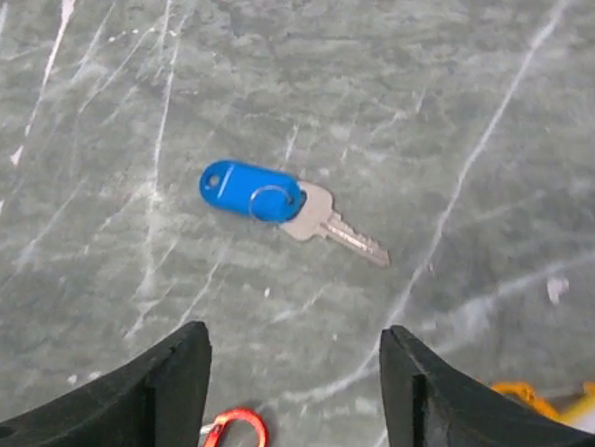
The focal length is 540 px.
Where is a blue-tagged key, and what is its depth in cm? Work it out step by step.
Position in the image: (242, 189)
Edge pixels: (244, 215), (258, 168)
Size in pixels = sqrt((258 - 244)**2 + (215 - 168)**2) = 49 px
True size ~ 2.2 cm
Distance = focal length * true size / size in pixels = 540 * 2.2 / 49 = 24.2 cm
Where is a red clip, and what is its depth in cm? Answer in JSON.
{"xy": [215, 429], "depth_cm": 22.0}
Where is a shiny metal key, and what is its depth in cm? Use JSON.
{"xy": [315, 217], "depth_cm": 23.1}
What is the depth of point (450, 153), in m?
0.225
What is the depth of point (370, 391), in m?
0.215
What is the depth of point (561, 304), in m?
0.206
